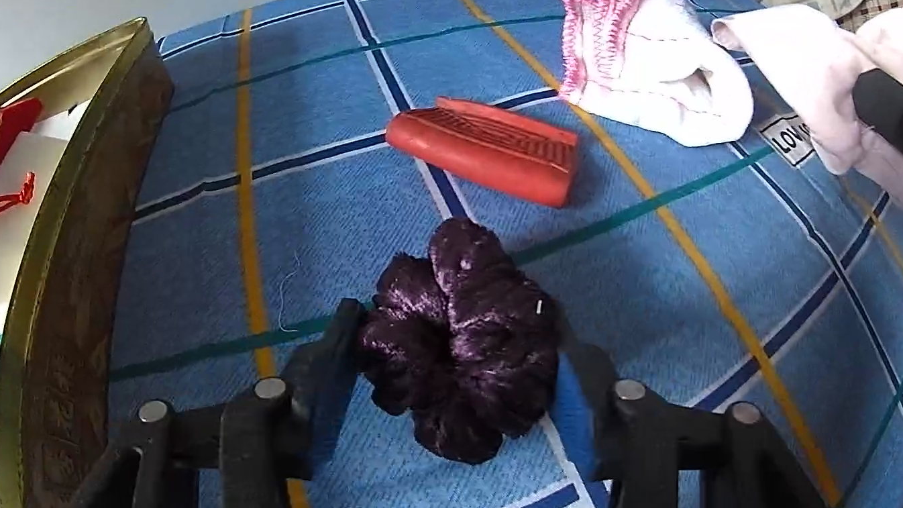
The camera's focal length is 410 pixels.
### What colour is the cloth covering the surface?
The cloth is mainly blue, with yellow, green, white and navy lines.

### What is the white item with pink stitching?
It looks like a sock.

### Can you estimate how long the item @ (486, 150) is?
75mm.

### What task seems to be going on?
Picking up a scrunchie.

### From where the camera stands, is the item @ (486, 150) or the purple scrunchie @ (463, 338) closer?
Pretty sure it's the purple scrunchie.

